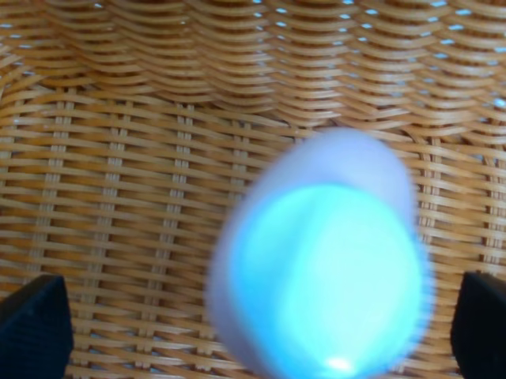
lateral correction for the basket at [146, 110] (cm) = left by 4.6
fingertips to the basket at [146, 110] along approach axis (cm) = 8.7
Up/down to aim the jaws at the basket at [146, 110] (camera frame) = up
